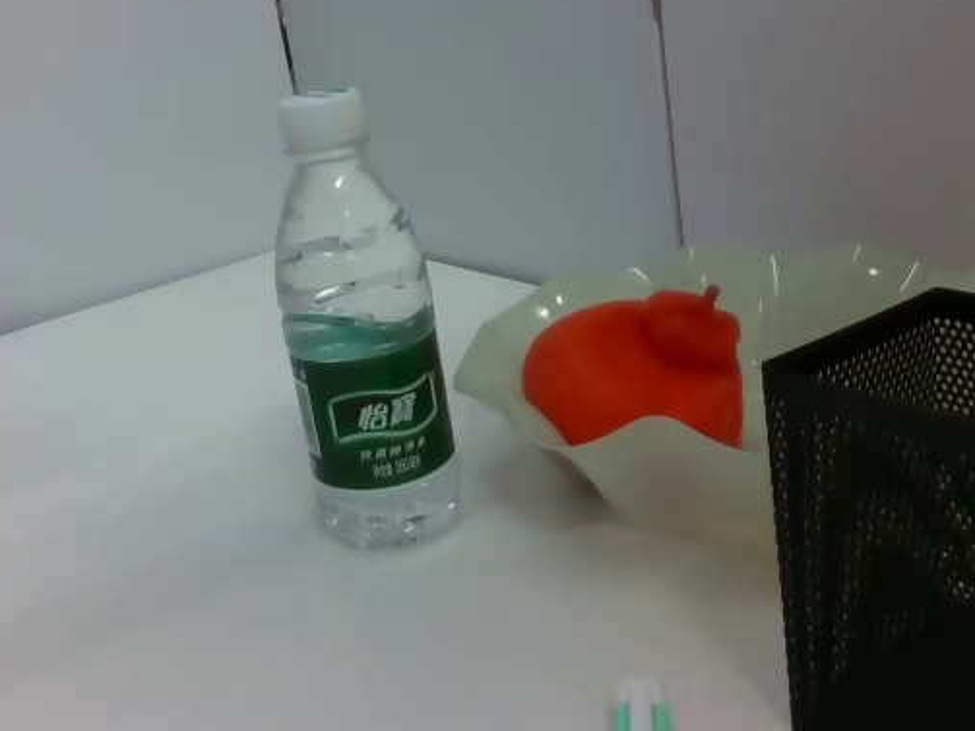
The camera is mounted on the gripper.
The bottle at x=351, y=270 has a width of 6 centimeters.
